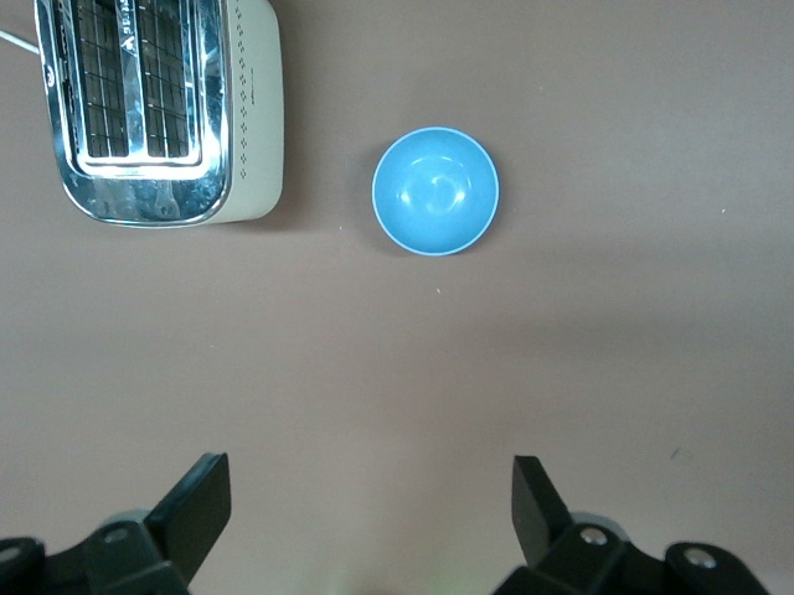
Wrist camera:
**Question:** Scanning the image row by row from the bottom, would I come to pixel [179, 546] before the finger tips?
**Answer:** yes

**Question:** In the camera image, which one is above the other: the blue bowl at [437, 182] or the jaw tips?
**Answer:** the blue bowl at [437, 182]

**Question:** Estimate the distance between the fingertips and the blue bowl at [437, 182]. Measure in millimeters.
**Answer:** 436

